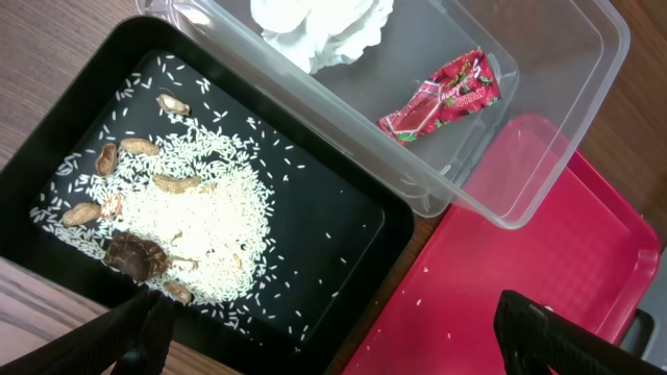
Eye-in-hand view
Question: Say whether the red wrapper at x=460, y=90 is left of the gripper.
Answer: No

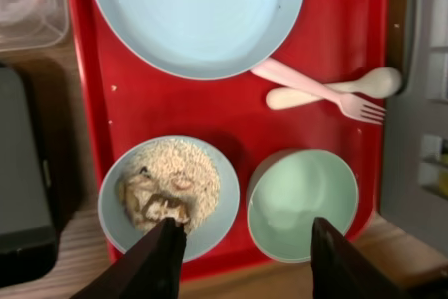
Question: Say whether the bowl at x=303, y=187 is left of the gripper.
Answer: No

